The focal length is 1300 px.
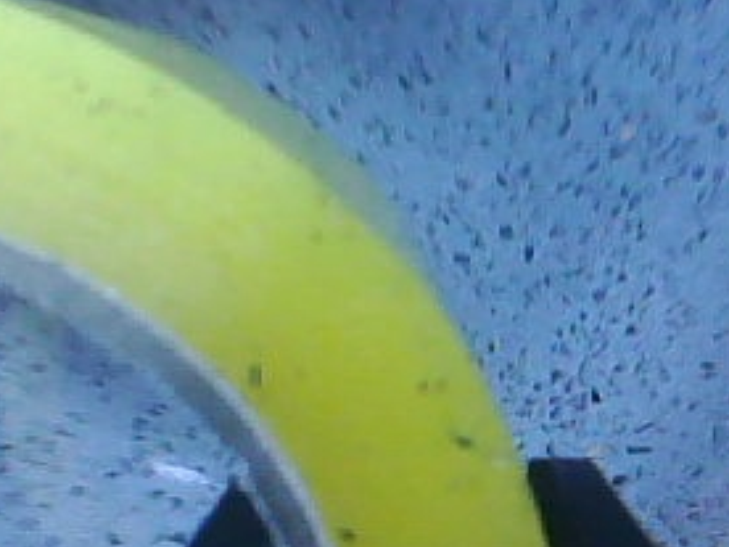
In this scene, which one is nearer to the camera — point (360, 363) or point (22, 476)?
point (360, 363)

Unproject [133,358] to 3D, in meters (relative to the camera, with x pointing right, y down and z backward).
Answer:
(-0.015, 0.005, -0.084)

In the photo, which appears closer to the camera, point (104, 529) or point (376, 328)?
point (376, 328)

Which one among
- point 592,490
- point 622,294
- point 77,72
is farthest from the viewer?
point 622,294

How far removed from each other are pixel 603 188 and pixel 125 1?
0.091 m

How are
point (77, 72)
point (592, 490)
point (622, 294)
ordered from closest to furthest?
point (77, 72) → point (592, 490) → point (622, 294)

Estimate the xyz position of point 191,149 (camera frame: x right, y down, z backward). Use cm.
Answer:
(-1.1, -0.8, -8.1)

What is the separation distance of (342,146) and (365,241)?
5.78 inches

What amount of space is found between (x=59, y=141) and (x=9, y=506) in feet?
0.543

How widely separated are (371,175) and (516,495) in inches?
5.75

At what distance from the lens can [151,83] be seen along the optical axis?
0.265 ft

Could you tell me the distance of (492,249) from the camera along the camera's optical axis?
22.8 cm

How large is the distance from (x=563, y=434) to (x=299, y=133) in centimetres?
6.9

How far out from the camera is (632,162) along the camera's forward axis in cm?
22.7

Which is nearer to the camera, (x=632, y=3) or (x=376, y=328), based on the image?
(x=376, y=328)

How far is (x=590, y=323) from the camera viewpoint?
0.739ft

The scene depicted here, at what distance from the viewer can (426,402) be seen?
0.085 metres

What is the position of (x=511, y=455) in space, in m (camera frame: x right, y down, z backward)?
(0.010, 0.012, -0.087)

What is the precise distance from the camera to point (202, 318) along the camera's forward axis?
0.268 feet

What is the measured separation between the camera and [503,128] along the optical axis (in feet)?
0.751

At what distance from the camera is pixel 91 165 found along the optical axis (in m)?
0.080

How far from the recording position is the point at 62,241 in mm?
80
